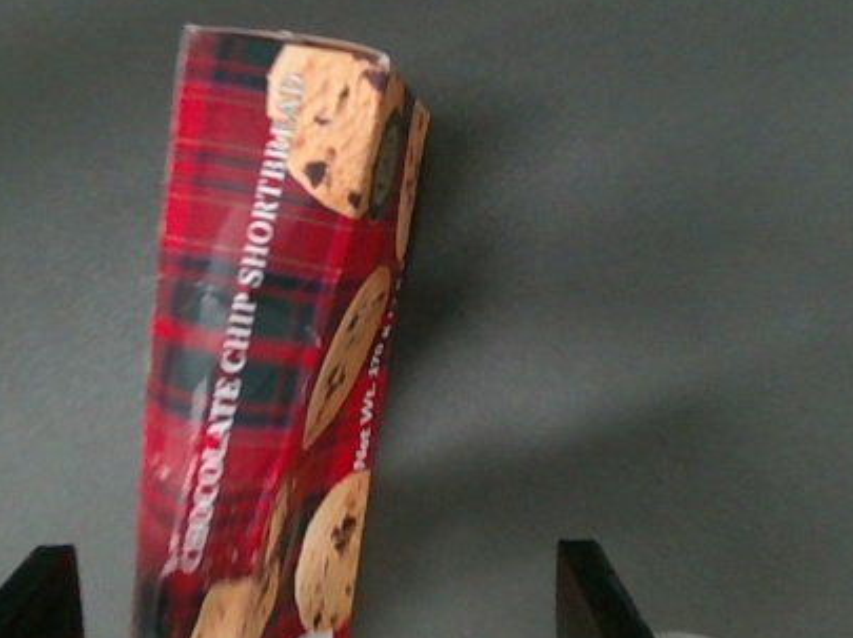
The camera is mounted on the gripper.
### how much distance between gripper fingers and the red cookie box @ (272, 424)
1.1 inches.

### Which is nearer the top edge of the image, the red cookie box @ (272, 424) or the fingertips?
The red cookie box @ (272, 424).

